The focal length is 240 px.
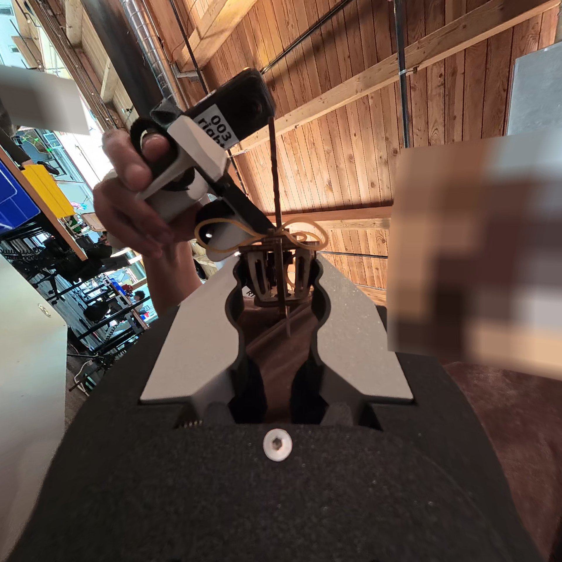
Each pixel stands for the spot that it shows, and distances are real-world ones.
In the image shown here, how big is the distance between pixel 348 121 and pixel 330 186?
2.470 feet

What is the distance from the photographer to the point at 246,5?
2.564 m

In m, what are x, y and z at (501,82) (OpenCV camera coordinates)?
(1.584, -1.424, 1.691)

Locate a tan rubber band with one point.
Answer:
(304,234)

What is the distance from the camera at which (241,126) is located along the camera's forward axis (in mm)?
233

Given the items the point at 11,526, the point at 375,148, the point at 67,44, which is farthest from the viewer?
the point at 67,44

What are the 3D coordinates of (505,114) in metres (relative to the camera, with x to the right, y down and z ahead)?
(1.675, -1.239, 1.756)

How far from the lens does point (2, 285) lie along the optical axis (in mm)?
385

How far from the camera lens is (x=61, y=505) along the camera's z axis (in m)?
0.045

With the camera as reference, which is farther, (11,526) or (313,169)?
(313,169)

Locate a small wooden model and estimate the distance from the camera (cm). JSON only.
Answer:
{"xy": [274, 274], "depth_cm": 13.2}

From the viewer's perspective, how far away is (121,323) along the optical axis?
3979 mm

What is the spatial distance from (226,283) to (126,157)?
14.6 cm

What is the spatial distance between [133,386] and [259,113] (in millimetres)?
250

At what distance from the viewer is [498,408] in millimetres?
221

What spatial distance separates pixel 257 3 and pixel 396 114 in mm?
2016

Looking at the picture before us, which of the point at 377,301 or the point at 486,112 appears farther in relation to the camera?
the point at 377,301

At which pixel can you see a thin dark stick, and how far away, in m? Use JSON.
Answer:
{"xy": [274, 169], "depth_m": 0.390}

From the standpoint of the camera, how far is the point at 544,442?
0.657 ft

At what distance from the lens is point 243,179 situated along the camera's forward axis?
14.128 ft
